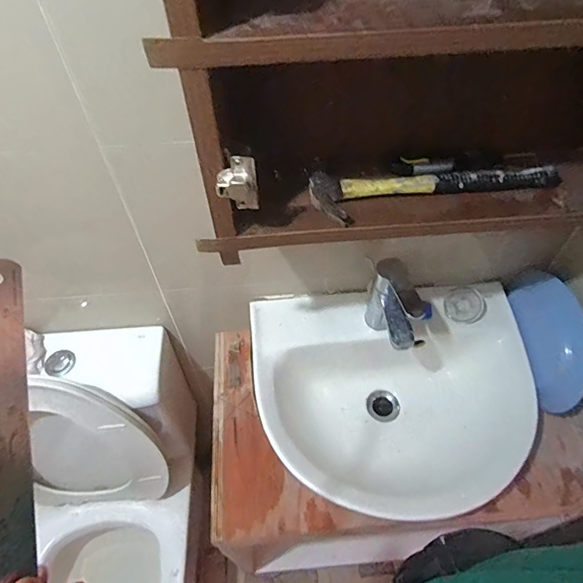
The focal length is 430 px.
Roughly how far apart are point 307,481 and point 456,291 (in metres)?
0.414

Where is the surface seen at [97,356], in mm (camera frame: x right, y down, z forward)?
(-366, 123, 815)

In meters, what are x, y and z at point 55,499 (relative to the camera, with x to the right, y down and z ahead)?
(-0.495, 0.437, 0.909)

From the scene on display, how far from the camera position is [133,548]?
3.558ft

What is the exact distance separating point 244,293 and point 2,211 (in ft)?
1.360

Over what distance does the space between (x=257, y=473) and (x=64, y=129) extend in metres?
0.619

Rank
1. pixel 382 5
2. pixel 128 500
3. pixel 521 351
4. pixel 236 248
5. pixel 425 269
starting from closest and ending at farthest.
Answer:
1. pixel 382 5
2. pixel 236 248
3. pixel 521 351
4. pixel 425 269
5. pixel 128 500

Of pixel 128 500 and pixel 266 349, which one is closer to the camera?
pixel 266 349

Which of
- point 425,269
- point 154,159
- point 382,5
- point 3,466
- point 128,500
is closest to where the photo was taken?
point 3,466

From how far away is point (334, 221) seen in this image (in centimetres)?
49.5

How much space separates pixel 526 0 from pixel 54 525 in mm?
1145

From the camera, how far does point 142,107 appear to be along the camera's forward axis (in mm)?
529

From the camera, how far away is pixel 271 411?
69.8 centimetres

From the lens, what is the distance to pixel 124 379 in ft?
2.588

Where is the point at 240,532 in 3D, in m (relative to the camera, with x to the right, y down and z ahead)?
(-0.077, 0.362, 0.649)

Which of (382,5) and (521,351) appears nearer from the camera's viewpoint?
(382,5)

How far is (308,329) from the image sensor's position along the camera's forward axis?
0.781m

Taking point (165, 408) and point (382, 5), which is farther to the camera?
point (165, 408)

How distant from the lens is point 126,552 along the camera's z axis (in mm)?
1078

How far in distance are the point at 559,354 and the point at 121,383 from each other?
743 millimetres

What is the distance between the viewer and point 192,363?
0.994m

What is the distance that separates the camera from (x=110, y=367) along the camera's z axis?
0.802 metres

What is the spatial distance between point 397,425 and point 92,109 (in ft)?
2.267
